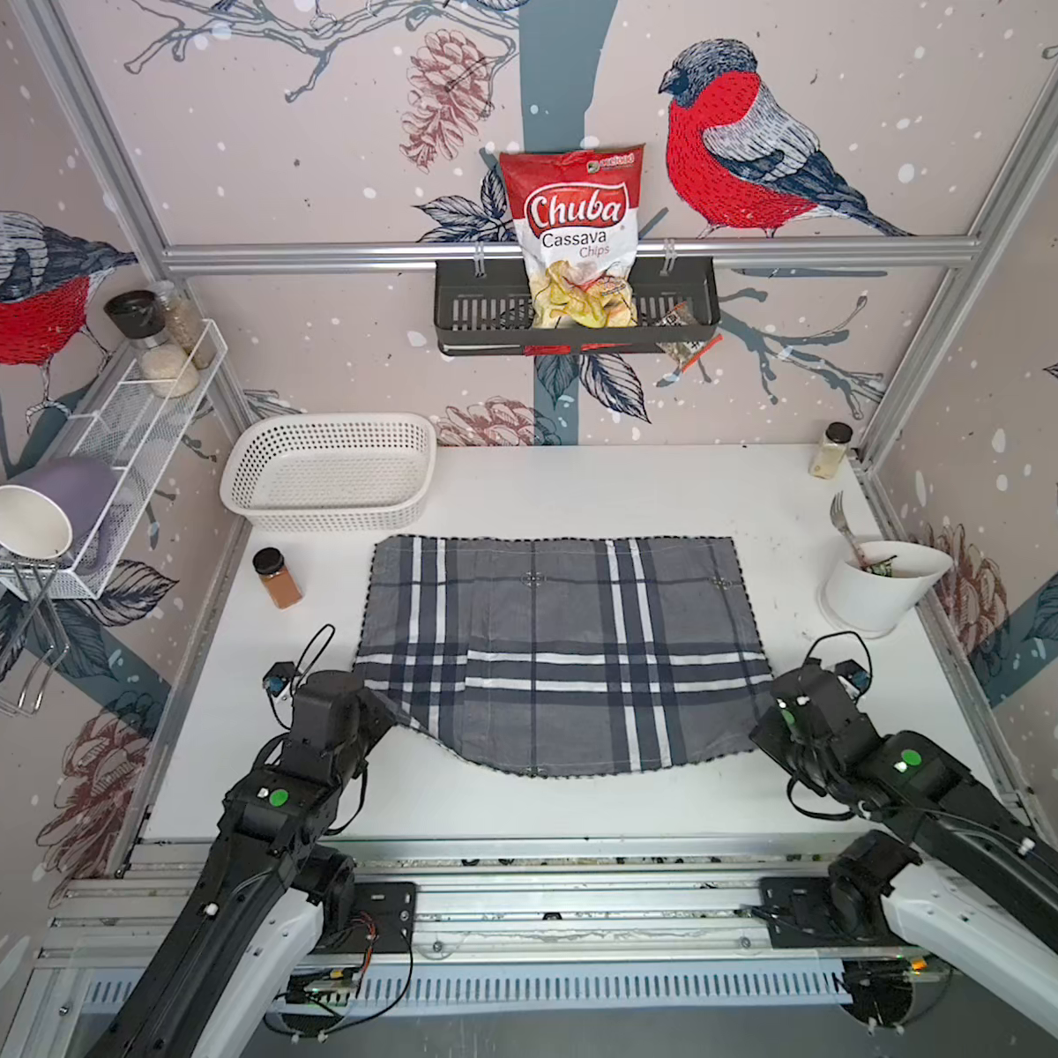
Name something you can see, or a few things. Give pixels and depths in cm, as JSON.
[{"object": "white plastic basket", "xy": [287, 472], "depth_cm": 122.1}]
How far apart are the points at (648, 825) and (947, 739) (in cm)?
43.4
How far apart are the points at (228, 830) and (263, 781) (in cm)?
4.5
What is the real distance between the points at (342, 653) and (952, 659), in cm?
94.7
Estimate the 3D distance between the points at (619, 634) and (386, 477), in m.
0.525
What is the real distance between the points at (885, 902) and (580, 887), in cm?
33.4
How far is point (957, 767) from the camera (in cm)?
55.3
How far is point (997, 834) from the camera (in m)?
0.506
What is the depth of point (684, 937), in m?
0.736
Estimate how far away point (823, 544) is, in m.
1.075
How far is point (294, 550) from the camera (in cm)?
109.7
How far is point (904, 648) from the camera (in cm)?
97.3
